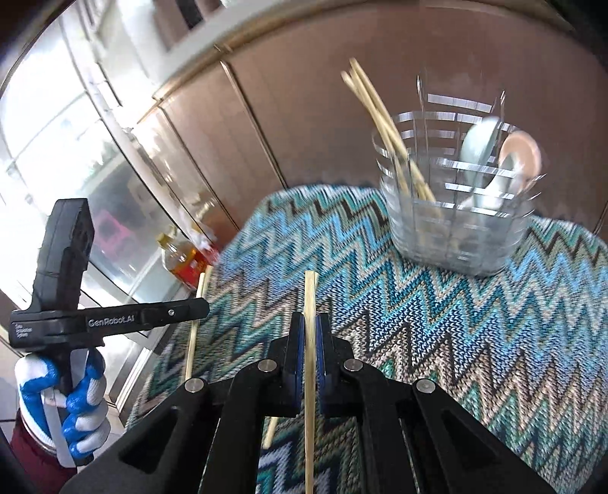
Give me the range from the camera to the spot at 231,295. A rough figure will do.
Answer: 11 inches
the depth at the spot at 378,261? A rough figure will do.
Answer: 10 inches
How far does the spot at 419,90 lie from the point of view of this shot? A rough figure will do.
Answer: 7 inches
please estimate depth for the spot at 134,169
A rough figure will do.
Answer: 28 inches
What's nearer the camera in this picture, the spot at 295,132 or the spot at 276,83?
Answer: the spot at 276,83
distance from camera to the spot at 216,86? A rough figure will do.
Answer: 11 inches
